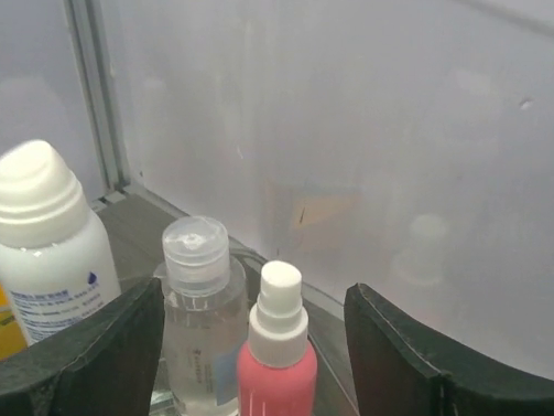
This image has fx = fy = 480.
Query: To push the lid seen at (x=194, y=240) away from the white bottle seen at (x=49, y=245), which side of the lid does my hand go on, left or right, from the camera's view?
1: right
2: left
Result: 2
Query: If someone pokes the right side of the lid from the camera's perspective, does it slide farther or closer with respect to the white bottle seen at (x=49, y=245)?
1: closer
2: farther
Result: 1
